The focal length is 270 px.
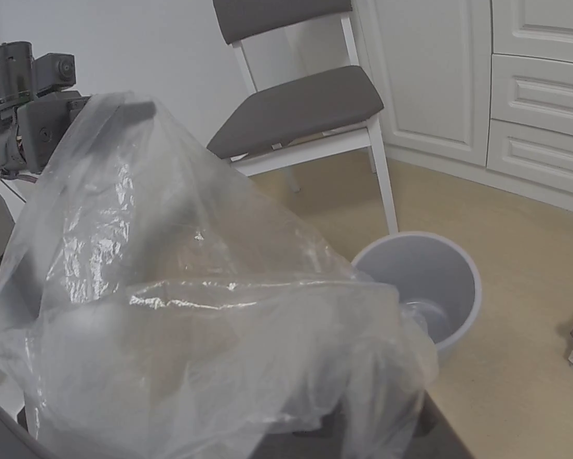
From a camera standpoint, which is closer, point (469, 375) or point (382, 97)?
point (469, 375)

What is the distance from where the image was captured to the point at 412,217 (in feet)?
2.536

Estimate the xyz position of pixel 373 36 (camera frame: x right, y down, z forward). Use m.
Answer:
(0.238, -0.580, 0.654)

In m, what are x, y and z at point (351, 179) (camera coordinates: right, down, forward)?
(0.248, -0.193, 1.009)

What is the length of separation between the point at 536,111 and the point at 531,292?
17.76 inches

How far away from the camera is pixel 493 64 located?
440 mm

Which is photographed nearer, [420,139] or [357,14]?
[357,14]

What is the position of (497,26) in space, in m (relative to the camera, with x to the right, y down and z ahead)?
(0.451, -0.453, 0.372)

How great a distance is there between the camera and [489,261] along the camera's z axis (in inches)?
22.38

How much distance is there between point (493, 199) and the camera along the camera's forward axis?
0.675m

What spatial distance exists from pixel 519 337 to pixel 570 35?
0.671 meters

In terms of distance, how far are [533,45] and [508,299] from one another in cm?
59.9

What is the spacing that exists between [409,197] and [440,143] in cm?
21.3

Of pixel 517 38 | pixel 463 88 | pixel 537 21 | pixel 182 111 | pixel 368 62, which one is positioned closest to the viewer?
pixel 537 21

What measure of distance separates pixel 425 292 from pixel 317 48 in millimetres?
900

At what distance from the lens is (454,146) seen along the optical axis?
71.1 cm

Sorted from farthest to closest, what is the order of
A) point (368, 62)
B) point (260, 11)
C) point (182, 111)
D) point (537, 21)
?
point (182, 111) → point (368, 62) → point (260, 11) → point (537, 21)

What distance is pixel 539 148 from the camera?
1.586 ft

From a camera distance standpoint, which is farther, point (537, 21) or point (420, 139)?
point (420, 139)

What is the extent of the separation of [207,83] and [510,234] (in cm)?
120.9

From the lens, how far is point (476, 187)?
2.408ft

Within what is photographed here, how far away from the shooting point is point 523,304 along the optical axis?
46.0 centimetres

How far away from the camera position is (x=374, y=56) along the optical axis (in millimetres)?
705
